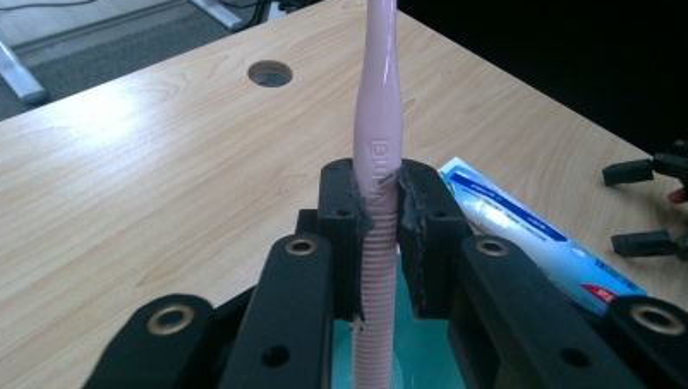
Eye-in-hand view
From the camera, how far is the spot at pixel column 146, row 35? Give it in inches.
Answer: 53.7
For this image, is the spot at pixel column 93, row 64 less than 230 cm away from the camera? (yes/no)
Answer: Yes.
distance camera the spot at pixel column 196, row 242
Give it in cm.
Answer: 27.8
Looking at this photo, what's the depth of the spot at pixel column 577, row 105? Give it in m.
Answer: 0.625
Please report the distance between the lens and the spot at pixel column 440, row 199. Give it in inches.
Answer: 3.5
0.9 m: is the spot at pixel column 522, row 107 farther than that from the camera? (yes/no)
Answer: No.
